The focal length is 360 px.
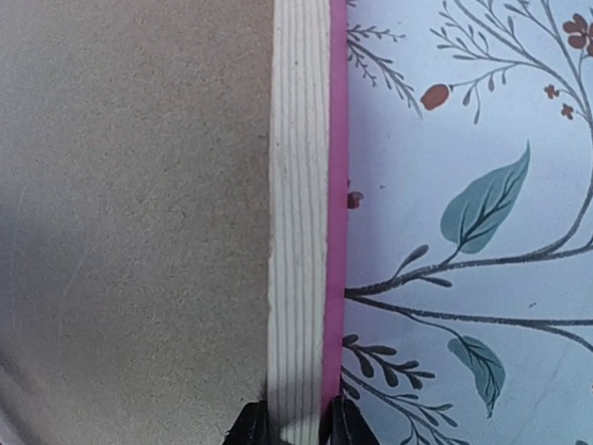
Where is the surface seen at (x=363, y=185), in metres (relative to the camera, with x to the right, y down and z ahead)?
(0.018, -0.010, 0.095)

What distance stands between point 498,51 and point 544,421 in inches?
4.15

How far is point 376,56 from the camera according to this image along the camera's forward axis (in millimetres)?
92

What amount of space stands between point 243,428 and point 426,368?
0.05 m

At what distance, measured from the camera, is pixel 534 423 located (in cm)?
7.9

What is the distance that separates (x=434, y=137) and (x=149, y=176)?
85 mm

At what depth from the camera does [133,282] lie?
0.368 ft

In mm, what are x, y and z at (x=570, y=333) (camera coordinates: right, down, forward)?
(74, 30, 76)

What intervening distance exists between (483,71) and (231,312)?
9.6 centimetres

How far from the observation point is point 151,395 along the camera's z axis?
4.44 inches

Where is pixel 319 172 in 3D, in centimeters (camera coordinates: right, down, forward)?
(0.5, -1.1, 8.1)

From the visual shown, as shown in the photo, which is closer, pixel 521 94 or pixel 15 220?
pixel 521 94

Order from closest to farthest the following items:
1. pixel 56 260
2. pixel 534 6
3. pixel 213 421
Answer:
pixel 534 6 → pixel 213 421 → pixel 56 260

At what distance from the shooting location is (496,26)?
0.08 metres

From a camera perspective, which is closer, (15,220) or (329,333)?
(329,333)

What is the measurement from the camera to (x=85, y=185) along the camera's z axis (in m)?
0.12

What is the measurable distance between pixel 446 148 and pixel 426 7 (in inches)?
1.63

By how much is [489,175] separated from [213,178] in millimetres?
75

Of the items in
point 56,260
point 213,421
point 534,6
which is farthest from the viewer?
point 56,260

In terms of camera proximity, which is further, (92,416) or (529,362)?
(92,416)

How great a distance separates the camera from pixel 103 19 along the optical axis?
11.6cm

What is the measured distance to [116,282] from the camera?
115mm

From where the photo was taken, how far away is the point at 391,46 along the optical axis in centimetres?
9.0
